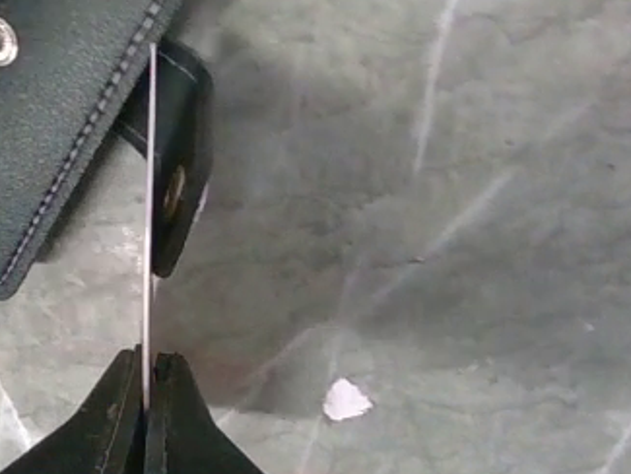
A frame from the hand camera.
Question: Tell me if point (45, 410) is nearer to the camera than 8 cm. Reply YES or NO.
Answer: NO

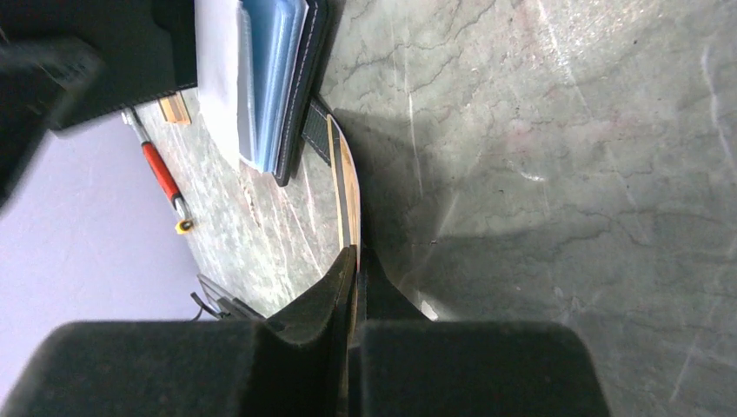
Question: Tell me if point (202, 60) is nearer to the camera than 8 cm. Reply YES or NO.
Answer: NO

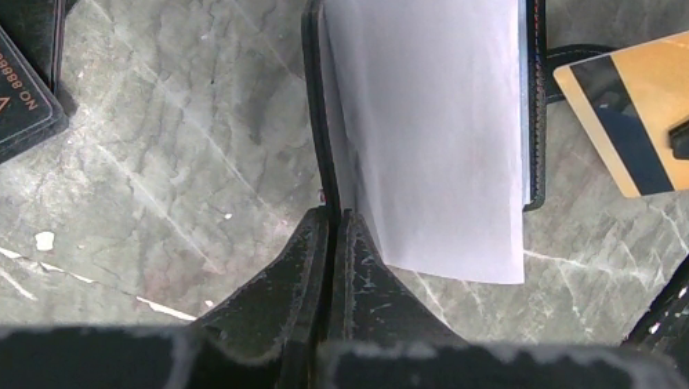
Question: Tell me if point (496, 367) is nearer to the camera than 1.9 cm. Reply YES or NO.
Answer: NO

